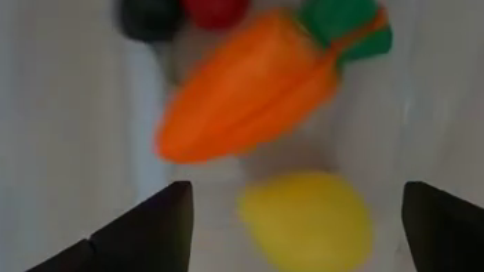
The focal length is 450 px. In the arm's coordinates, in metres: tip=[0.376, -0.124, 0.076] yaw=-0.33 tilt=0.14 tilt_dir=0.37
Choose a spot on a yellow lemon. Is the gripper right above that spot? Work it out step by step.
Yellow lemon: at (304, 213)
Where the gripper would land: (274, 149)
Offset right in the picture: about 0.010 m
Offset up in the picture: about -0.024 m
Picture right, in the arm's axes = (cos(yaw), sin(yaw)) = (cos(-0.33), sin(-0.33)) = (0.946, -0.324)
Picture up, in the arm's axes = (-sin(yaw), cos(yaw)) = (0.324, 0.946)
Move = offset right * picture right + offset up * picture up = 0.010 * (0.946, -0.324) + (-0.024) * (0.324, 0.946) = (0.002, -0.026) m
New position = tip + move = (0.376, -0.124) + (0.002, -0.026) = (0.378, -0.150) m
Length of the move = sqrt(0.002^2 + (-0.026)^2) = 0.026 m
Lined up (within 0.02 m)? 0.026 >= 0.02, so no
